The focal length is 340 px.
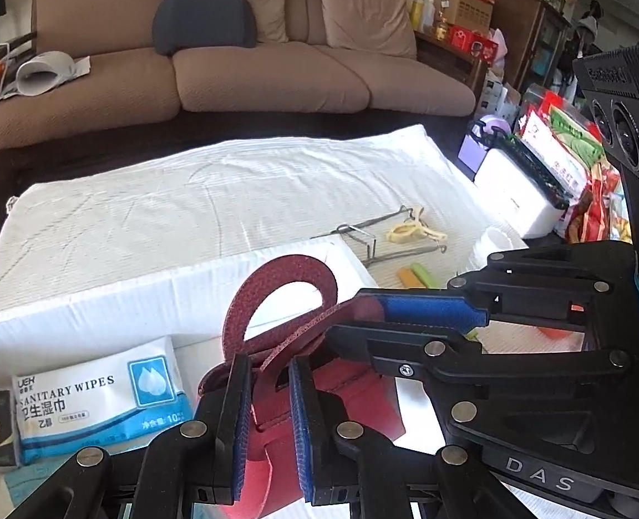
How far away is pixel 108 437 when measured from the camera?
20.4cm

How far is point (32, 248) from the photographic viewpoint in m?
0.32

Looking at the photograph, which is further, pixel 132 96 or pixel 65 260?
pixel 132 96

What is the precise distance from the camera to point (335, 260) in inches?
11.49

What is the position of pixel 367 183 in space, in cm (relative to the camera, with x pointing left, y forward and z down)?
(-8.2, 55.9, -12.7)

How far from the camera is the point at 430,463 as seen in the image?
0.229 feet

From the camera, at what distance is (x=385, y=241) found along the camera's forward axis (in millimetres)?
466

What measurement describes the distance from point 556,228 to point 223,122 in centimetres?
93.0

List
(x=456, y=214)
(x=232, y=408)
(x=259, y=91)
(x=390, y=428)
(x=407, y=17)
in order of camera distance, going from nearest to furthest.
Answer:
(x=232, y=408), (x=390, y=428), (x=456, y=214), (x=259, y=91), (x=407, y=17)

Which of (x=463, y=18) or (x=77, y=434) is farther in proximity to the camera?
(x=463, y=18)

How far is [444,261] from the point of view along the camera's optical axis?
18.40 inches

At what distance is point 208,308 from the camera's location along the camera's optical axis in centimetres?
27.7

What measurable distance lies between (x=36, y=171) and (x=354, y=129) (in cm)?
108.8

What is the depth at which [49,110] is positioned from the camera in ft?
2.12

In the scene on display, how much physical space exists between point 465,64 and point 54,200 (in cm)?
169.2

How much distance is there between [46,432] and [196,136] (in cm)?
92.6

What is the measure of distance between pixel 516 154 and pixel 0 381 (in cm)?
81.3

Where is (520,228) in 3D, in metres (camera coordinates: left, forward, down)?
(-0.371, 0.546, -0.058)

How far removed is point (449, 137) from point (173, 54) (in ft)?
3.91

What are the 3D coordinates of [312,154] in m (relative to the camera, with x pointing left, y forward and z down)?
(0.009, 0.580, -0.184)

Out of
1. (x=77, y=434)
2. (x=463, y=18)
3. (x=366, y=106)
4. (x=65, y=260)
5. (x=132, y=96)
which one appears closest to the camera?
(x=77, y=434)

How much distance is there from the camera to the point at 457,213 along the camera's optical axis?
0.56 metres

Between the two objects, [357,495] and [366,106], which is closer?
[357,495]
